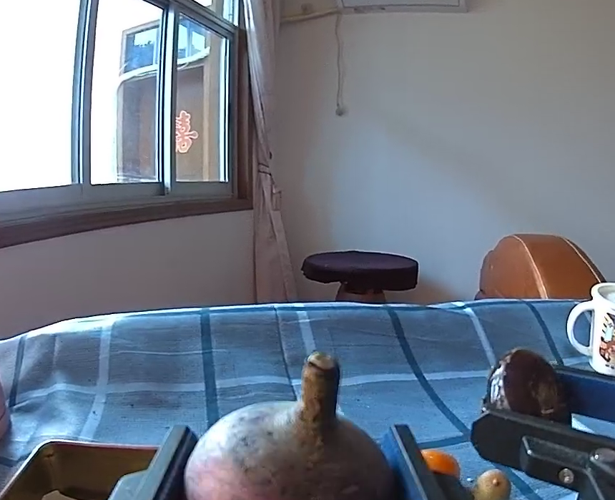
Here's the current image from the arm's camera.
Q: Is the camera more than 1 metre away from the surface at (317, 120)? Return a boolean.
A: True
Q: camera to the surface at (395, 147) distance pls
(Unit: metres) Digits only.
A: 2.53
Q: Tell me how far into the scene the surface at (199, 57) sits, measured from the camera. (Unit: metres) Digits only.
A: 2.14
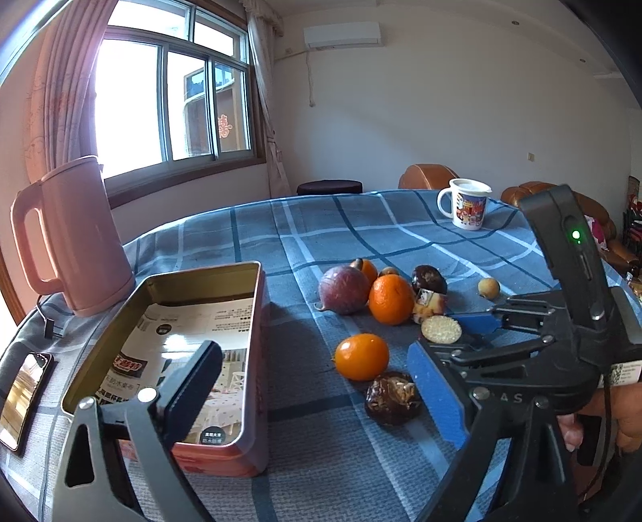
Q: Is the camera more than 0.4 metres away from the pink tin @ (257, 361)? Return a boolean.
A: False
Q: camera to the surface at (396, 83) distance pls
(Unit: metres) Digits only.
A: 1.81
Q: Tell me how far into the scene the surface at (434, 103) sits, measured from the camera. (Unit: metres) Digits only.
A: 1.81
